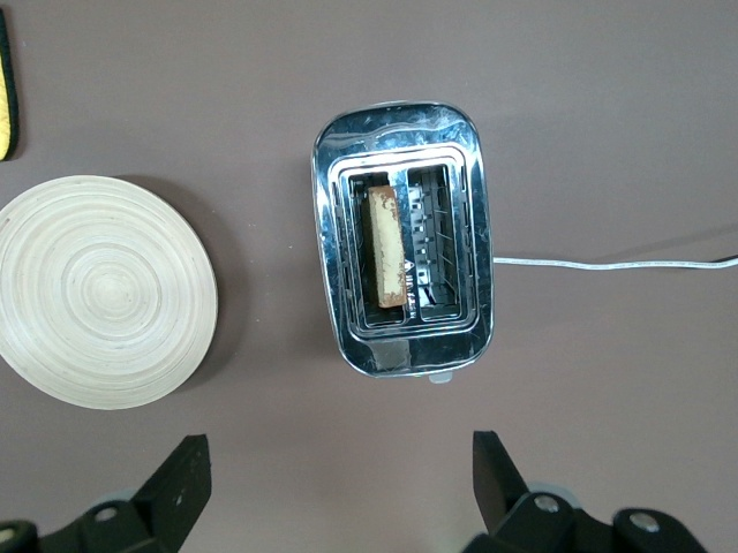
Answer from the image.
### In terms of depth, which comes first from the camera: point x=377, y=318 or point x=236, y=355?
point x=377, y=318

### Which is further off, point x=263, y=168 or point x=431, y=300?
point x=263, y=168

### Now find how far point x=377, y=318 is from point x=431, y=300. (in mm)
approx. 92 mm

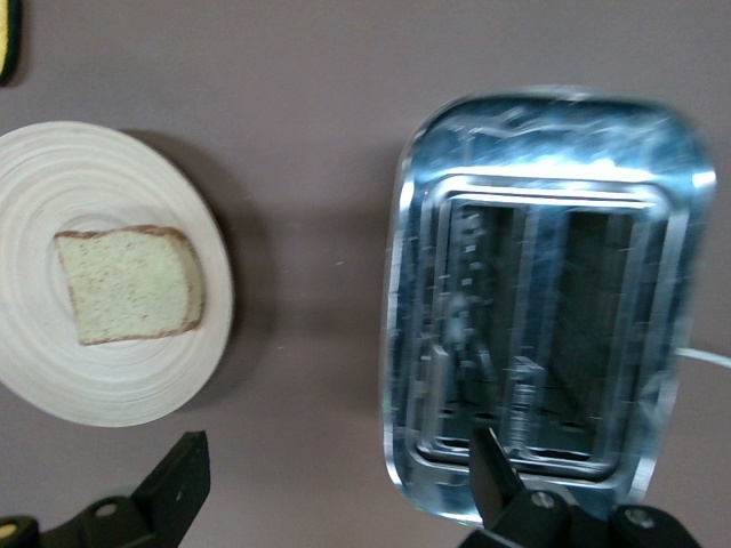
### In terms of depth, which comes first from the camera: point x=537, y=37 or point x=509, y=134?
point x=509, y=134

### Which is further off, point x=43, y=193 or point x=412, y=164?
point x=43, y=193

### Now find how far point x=412, y=164 is from point x=471, y=99. (in mm)
approx. 42 mm

